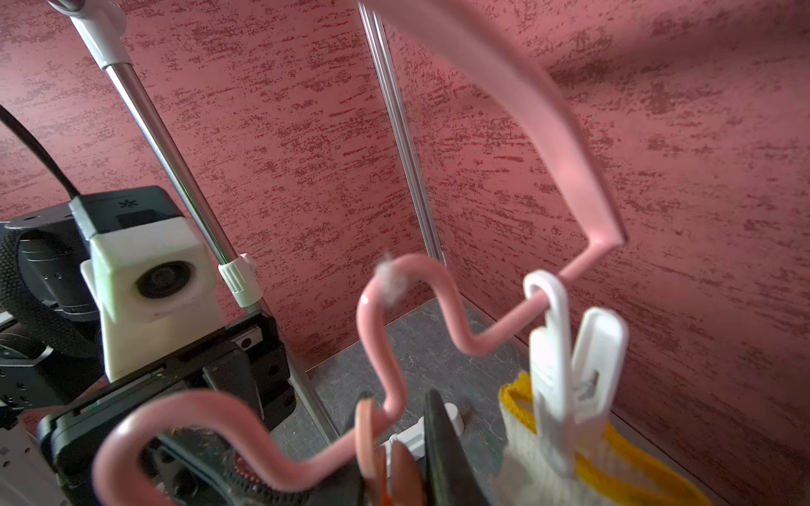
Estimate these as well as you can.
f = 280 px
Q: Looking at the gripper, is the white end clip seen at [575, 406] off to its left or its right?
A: Right.
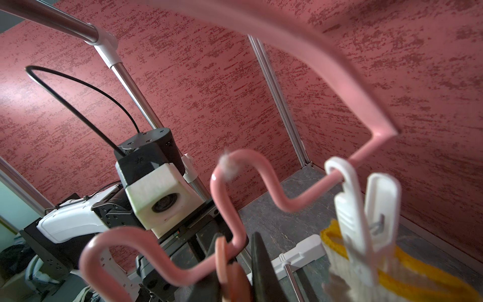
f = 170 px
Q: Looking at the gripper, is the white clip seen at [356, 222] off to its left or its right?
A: Right.
